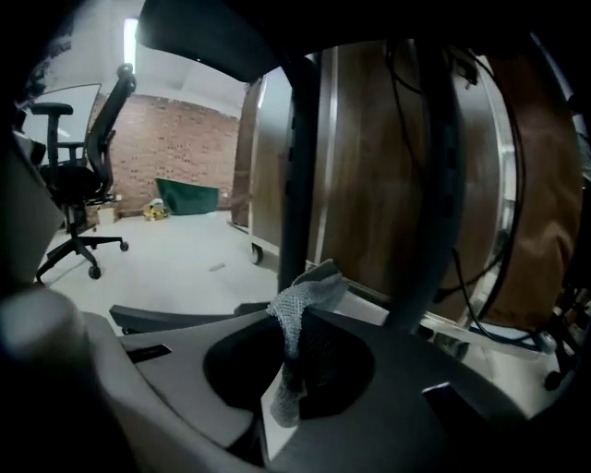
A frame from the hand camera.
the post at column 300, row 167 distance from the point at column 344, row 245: 20.2 centimeters
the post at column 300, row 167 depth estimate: 18.9 centimeters
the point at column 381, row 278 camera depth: 25.9 centimeters
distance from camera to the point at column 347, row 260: 31.0 centimeters
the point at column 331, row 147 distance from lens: 29.7 centimeters
